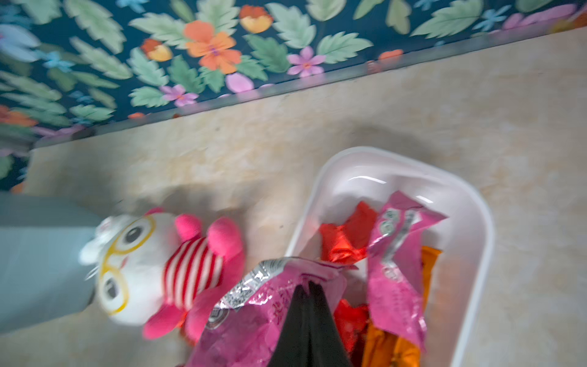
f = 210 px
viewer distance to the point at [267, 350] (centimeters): 9.5
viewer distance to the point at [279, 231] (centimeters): 28.6
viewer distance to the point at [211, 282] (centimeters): 23.3
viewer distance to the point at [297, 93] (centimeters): 33.2
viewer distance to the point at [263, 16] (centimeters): 25.0
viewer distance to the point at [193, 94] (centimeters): 36.9
